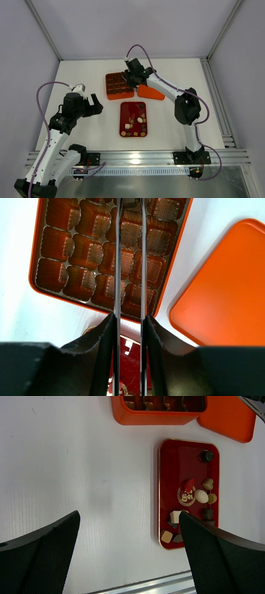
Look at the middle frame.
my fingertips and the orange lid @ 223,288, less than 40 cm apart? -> Yes
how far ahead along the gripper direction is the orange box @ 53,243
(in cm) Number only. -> 12.8
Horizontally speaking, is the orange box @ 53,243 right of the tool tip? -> No
